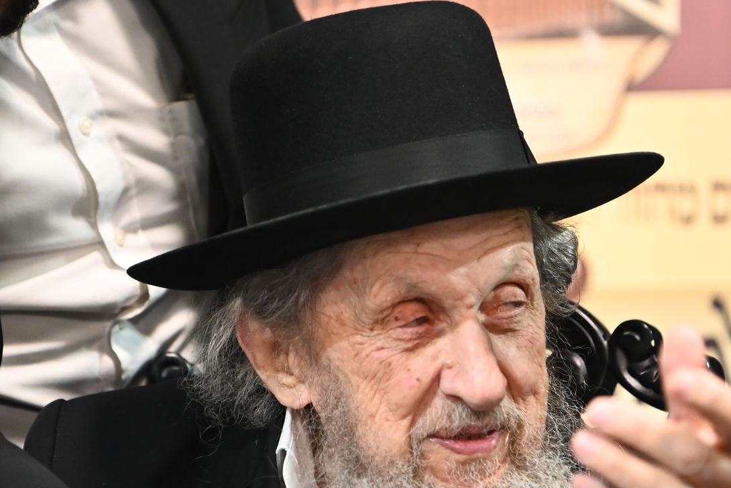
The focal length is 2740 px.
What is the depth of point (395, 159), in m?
1.630
